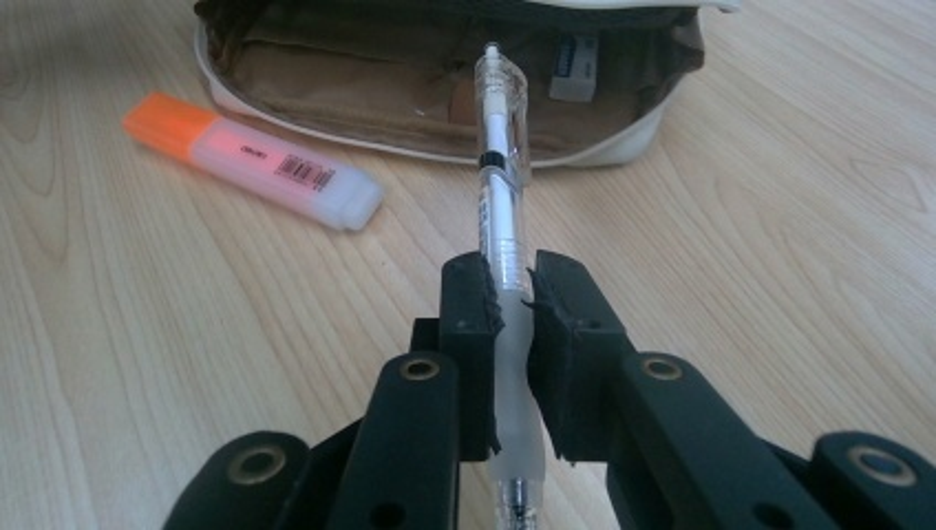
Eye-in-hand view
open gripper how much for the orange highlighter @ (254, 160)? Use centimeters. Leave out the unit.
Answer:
2.5
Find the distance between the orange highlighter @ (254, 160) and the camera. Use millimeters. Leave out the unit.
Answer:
191
